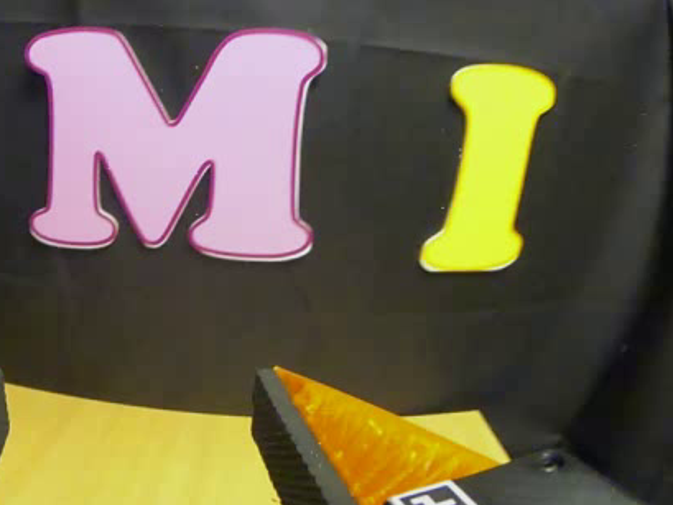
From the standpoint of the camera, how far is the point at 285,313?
68.8 centimetres

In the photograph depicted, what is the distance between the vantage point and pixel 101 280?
636 millimetres

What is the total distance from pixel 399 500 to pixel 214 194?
552 mm

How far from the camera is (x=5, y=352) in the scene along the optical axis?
0.683m

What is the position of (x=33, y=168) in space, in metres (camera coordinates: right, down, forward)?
(-0.371, -0.113, 0.560)

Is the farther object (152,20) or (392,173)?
(392,173)

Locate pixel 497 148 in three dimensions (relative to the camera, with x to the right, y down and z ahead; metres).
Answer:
(0.210, -0.131, 0.631)

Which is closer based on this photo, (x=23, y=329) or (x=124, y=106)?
(x=124, y=106)

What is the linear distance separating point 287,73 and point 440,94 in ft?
0.614

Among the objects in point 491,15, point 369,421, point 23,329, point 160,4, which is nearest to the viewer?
point 369,421

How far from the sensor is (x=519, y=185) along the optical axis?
65.6 centimetres

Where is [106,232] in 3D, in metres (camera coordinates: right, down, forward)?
(-0.283, -0.024, 0.604)

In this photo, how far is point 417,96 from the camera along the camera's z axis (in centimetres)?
59.2

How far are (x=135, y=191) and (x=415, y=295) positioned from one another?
39.2cm

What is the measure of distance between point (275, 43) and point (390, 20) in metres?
0.143

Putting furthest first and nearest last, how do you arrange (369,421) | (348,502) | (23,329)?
(23,329)
(369,421)
(348,502)

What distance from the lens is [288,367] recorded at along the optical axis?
0.732 metres

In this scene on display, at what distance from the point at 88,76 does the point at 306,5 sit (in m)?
0.276

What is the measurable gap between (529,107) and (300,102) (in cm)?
29.9

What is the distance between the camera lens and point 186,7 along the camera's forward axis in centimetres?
51.4

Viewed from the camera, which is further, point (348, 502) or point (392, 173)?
point (392, 173)

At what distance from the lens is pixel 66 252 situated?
2.009 ft

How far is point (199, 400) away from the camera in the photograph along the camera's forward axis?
75.2cm
